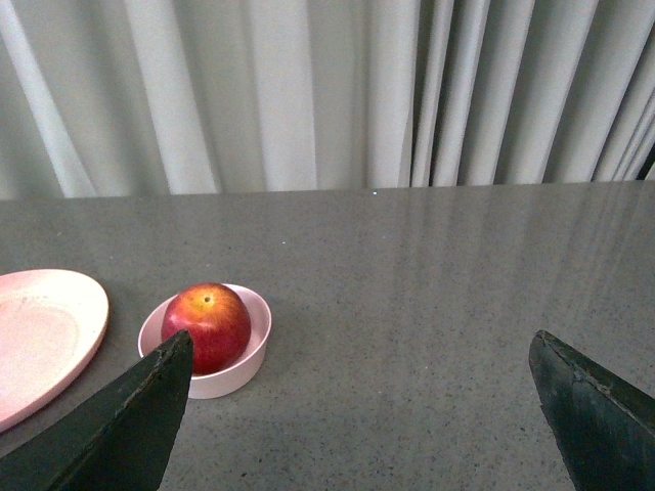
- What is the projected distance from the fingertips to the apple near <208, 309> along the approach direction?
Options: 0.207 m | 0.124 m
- 0.207 m
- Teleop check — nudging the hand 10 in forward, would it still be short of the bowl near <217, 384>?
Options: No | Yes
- No
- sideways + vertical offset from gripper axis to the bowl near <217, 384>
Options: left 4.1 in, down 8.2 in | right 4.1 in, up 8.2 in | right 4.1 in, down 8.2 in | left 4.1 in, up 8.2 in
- left 4.1 in, down 8.2 in
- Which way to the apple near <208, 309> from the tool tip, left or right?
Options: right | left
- left
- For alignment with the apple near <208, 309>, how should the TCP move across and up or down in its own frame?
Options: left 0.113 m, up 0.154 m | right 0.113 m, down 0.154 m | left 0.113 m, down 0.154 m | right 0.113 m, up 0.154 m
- left 0.113 m, down 0.154 m
